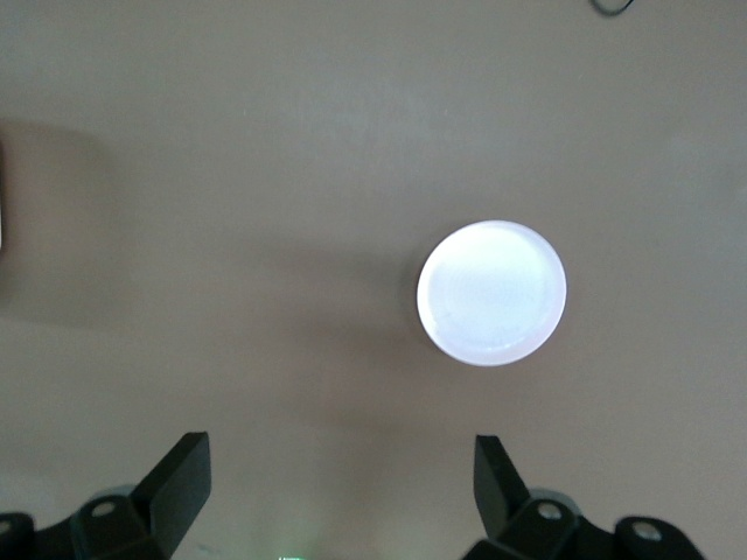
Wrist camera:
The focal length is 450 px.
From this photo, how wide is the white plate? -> 0.186 metres
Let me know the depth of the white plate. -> 0.576 metres
